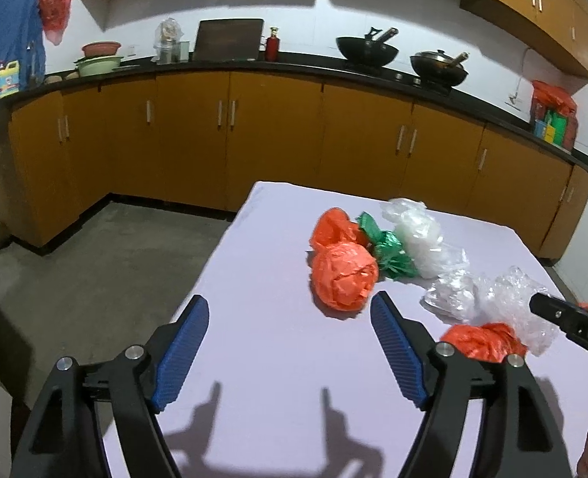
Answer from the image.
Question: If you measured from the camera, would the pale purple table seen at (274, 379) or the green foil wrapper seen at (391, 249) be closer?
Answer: the pale purple table

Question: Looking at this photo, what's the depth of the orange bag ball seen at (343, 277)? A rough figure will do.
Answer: 24 centimetres

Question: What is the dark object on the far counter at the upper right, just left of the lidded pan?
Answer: A black wok

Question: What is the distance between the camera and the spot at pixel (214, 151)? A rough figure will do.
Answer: 112 centimetres

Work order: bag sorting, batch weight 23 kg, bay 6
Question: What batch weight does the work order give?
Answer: 23 kg

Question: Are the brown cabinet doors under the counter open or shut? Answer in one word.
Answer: Shut

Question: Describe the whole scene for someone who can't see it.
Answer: A pale tabletop holds several crumpled plastic bags in orange, green and white, with black and blue gripper fingers reaching in from the bottom and right edges. Behind it is a kitchen with brown cabinets and a dark counter that holds pans, bowls and other items.

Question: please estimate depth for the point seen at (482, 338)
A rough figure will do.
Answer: 18 centimetres

